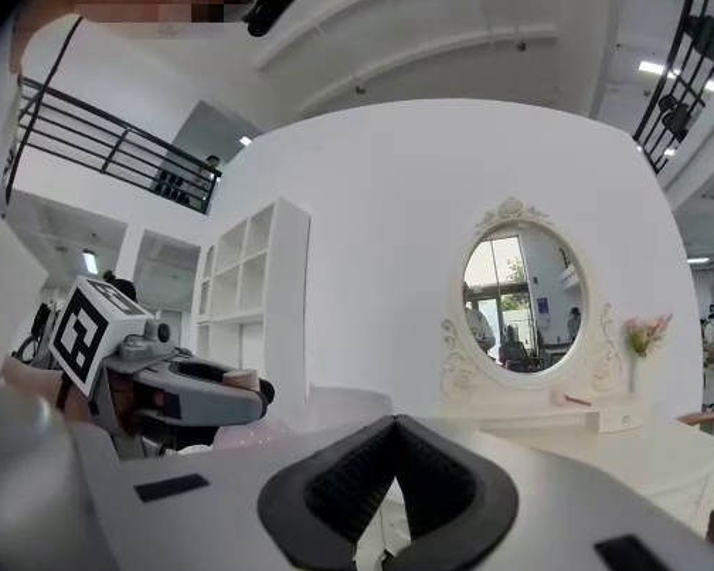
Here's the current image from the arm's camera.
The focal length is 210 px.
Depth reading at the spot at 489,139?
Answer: 0.843 metres
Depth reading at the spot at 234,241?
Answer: 1.539 metres
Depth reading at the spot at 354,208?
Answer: 1.200 metres
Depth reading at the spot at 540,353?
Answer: 0.564 metres
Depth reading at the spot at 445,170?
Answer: 0.933 metres
